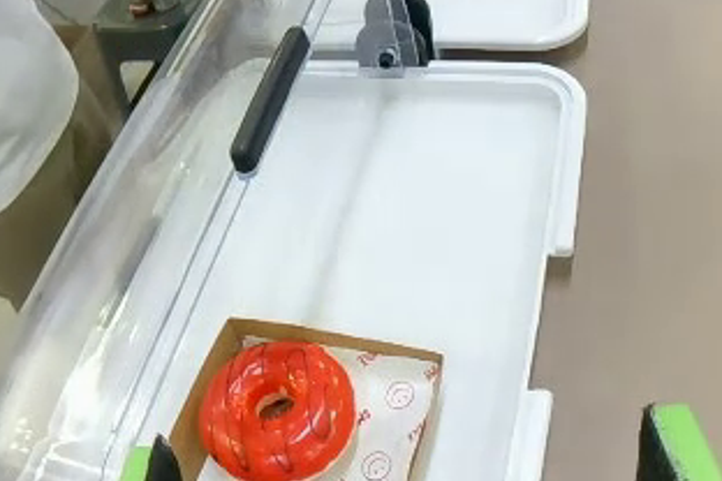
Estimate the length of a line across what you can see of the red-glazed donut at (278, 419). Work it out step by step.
True span: about 9.0 cm
Edges: (200, 413), (355, 413)
Apparent span = 355 - 200 = 155 px
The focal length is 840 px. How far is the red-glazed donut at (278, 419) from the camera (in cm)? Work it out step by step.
Distance = focal length * true span / apparent span = 840 * 9.0 / 155 = 48.8 cm
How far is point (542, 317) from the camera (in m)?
0.516
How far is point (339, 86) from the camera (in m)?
0.684
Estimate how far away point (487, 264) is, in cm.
54.6
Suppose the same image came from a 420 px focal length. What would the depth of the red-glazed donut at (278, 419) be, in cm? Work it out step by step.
Distance = focal length * true span / apparent span = 420 * 9.0 / 155 = 24.4 cm
